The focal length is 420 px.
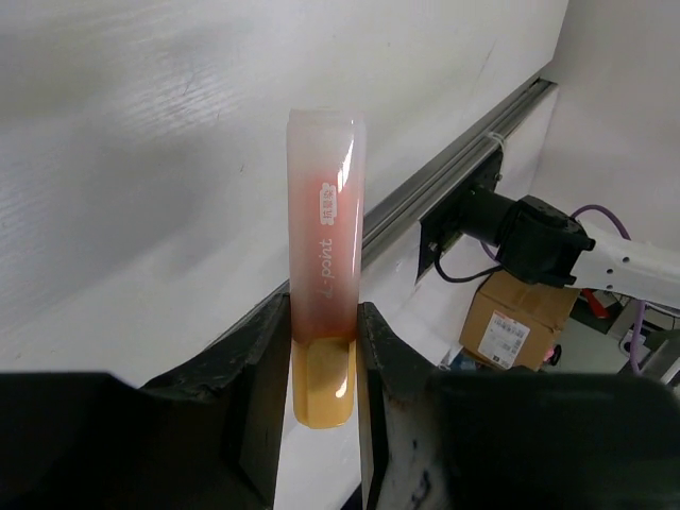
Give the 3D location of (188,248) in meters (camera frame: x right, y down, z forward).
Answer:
(-0.087, -0.006, 0.240)

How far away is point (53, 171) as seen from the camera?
0.551ft

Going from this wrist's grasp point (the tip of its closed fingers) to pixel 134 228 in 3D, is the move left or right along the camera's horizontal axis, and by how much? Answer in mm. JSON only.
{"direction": "left", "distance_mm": 97}

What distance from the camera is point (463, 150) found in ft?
1.71

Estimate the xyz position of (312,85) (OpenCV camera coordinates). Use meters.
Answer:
(-0.017, -0.107, 0.257)

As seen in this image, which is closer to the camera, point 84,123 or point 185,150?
point 84,123

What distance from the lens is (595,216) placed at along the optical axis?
73.7cm

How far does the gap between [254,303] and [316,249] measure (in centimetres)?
19.6

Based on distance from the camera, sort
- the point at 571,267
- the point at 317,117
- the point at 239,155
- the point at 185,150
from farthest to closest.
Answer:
the point at 571,267 → the point at 239,155 → the point at 185,150 → the point at 317,117

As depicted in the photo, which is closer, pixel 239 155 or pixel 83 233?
pixel 83 233

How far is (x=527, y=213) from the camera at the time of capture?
0.47 m

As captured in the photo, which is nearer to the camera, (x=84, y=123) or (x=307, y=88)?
(x=84, y=123)

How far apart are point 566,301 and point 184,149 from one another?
81.3cm

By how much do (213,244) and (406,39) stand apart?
0.683 feet

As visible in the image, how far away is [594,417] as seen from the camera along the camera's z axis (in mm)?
32

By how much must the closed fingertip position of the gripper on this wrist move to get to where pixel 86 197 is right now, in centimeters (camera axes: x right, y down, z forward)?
(-10.6, -4.4, 3.3)

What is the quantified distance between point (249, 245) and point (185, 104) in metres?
0.10

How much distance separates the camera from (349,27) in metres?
0.26

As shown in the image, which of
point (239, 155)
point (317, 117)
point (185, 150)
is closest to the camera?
point (317, 117)

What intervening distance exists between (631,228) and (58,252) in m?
0.81

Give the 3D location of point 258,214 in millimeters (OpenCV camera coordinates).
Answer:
(-53, -29, 272)

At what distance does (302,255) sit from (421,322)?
559 mm

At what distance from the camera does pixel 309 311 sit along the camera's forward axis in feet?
0.45

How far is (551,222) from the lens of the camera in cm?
45.3

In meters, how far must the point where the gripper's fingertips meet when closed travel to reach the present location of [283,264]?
0.17

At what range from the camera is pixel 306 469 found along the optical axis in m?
0.56

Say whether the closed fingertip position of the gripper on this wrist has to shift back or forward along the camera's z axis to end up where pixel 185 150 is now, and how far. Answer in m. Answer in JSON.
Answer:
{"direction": "forward", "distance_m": 0.061}
